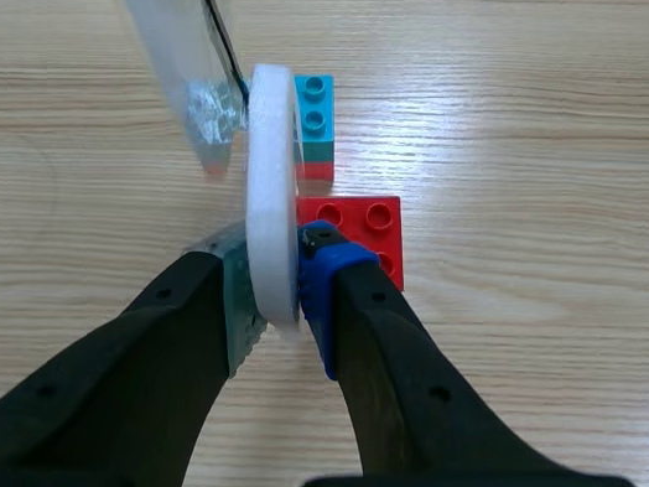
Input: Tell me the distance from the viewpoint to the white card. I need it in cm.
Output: 9.5cm
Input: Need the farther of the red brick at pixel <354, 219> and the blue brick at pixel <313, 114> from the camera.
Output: the blue brick
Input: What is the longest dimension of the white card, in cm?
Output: 5.5cm
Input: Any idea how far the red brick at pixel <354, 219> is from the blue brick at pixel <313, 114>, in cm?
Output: 6.3cm
